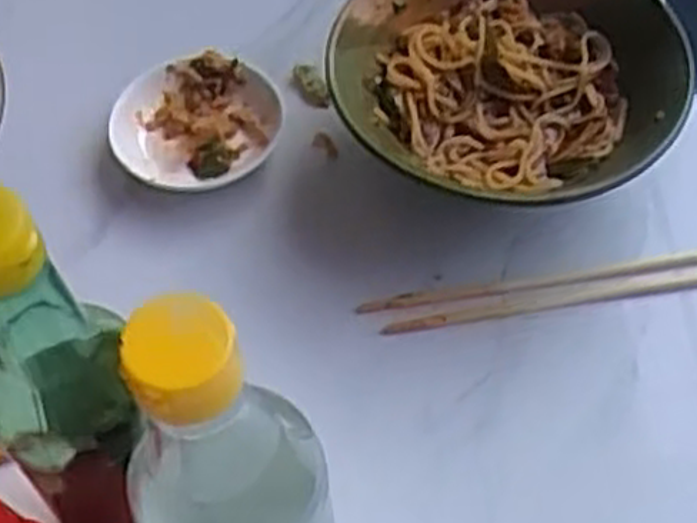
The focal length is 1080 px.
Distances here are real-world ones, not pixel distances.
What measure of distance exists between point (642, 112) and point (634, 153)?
31 mm

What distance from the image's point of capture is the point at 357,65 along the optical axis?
23.58 inches

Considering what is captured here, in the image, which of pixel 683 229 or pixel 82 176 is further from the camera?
pixel 82 176

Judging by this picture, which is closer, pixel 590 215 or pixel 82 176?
pixel 590 215

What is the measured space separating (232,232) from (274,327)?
0.208ft

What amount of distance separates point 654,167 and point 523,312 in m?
0.10

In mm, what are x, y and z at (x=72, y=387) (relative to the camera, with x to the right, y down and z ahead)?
(-105, 48, 416)

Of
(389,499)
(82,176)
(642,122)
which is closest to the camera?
(389,499)

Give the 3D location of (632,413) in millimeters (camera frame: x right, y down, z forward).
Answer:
(143, 77, 535)

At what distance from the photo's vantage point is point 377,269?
1.895 feet

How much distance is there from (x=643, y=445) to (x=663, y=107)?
17.3 cm

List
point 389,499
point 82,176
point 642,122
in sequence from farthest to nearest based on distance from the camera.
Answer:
point 82,176 → point 642,122 → point 389,499

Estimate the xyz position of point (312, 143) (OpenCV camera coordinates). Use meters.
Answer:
(-0.021, -0.068, 0.626)

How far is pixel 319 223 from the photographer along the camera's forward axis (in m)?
0.60

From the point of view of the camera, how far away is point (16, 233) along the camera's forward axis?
1.020 feet

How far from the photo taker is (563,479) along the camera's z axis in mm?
522

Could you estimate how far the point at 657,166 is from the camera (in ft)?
1.78

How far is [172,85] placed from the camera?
641 millimetres

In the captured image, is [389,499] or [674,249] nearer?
[389,499]

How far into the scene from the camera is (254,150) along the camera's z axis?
62.1 centimetres

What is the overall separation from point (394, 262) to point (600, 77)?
0.511 ft

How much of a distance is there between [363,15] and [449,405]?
225 millimetres

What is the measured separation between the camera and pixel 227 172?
2.002 feet
